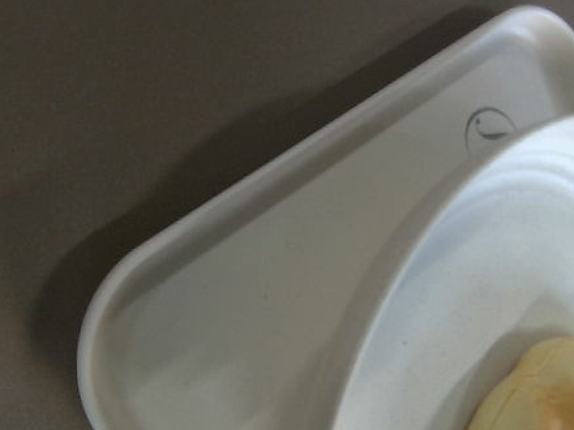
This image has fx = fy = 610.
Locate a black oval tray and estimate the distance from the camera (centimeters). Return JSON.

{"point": null, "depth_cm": null}

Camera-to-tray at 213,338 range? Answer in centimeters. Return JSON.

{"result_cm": 18.3}

